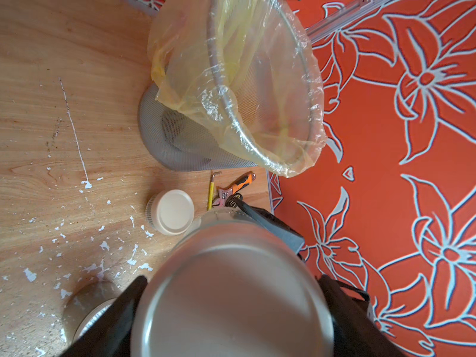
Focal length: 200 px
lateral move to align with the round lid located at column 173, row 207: 4.3 in left.
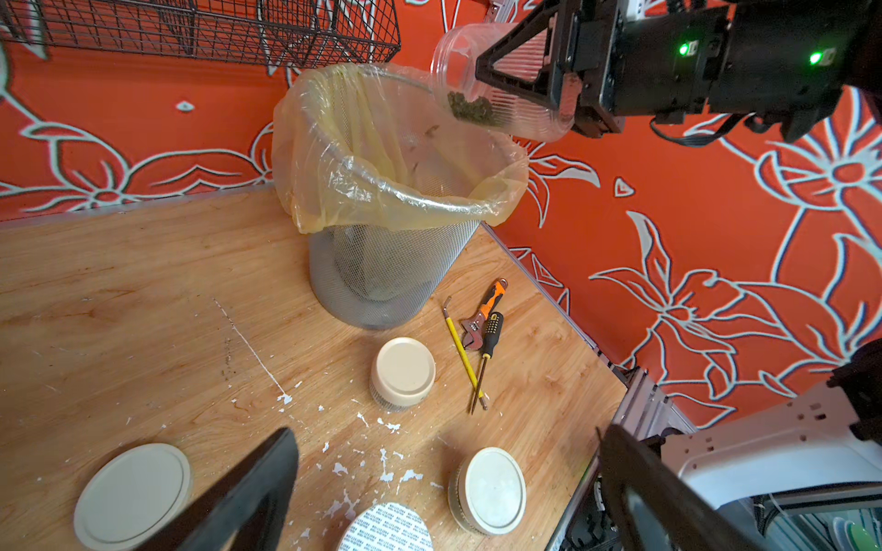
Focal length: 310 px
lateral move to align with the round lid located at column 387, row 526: 2.0 in left.
